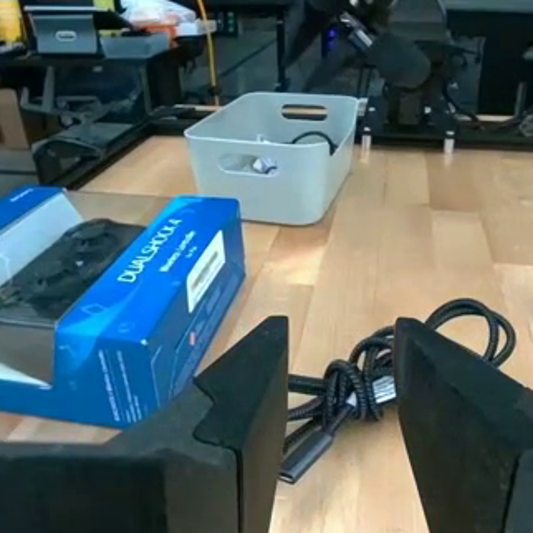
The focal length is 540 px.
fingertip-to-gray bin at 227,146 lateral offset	7.1 centimetres left.
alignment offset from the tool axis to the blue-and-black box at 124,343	9.6 centimetres left and 8.2 centimetres down.
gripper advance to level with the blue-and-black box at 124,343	14.2 centimetres.
